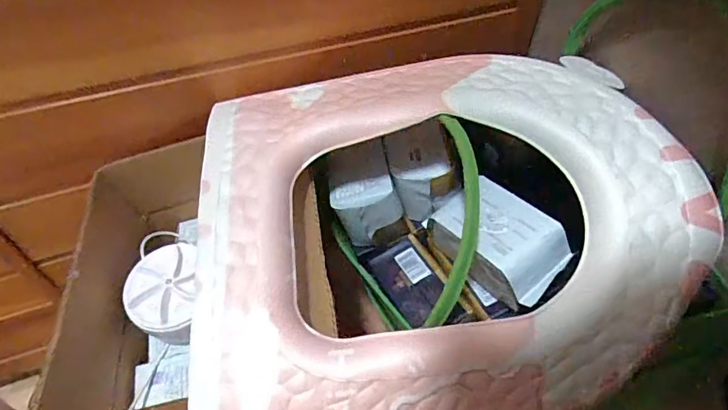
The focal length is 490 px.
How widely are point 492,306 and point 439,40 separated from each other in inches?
11.45

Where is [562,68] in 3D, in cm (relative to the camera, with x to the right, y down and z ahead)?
(18.1, -12.4, 44.6)

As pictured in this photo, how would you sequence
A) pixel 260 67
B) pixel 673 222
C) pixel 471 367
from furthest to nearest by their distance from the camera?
pixel 260 67
pixel 673 222
pixel 471 367

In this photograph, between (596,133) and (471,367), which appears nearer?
(471,367)

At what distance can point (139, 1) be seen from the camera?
0.403 metres

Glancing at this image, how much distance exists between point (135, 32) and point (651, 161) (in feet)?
1.453

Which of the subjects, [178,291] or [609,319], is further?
[178,291]

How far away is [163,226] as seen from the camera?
569 millimetres

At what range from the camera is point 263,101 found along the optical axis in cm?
45.8

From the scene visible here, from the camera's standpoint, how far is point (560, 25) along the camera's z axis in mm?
550

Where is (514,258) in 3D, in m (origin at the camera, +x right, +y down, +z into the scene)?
(0.122, 0.044, 0.396)

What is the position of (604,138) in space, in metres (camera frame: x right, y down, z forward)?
(0.195, -0.054, 0.396)

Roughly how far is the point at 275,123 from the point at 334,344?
200 mm

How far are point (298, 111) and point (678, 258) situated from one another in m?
0.325

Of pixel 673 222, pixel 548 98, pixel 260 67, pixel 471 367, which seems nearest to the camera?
pixel 471 367

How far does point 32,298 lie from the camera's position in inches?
23.07

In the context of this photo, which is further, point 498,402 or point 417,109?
point 417,109

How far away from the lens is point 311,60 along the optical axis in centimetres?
49.6

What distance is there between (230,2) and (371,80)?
13.9 centimetres

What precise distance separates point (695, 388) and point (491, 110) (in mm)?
298

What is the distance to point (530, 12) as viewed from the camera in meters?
0.549

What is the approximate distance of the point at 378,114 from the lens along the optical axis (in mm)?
416

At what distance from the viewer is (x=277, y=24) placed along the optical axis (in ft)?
1.495
